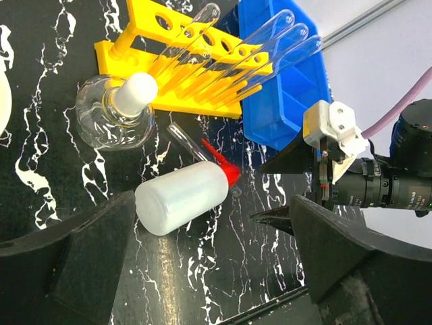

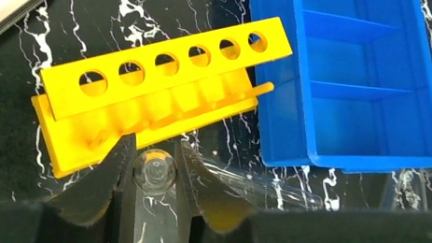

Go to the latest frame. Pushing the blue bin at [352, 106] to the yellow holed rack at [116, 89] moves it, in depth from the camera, closer
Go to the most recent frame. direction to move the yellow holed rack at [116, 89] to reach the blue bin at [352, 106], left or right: right
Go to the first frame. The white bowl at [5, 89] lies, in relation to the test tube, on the left side of it in the image.
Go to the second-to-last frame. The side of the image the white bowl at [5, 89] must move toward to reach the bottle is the right.
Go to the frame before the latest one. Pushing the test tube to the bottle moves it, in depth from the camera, closer
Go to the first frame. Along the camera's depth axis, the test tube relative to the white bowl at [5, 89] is farther.
